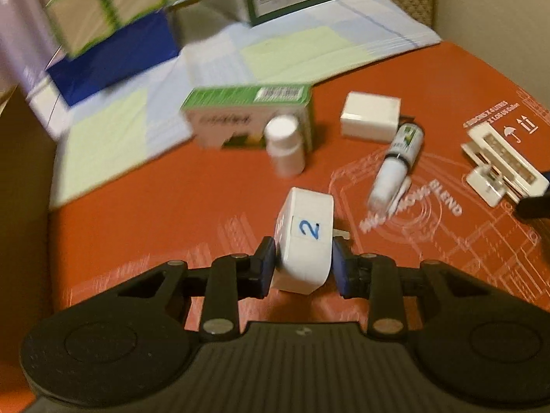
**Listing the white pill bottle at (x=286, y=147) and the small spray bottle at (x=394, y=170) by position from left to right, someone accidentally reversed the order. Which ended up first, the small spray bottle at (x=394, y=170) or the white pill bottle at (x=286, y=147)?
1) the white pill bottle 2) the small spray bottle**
2

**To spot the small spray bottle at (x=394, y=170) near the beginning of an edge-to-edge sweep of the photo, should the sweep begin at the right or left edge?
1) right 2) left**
1

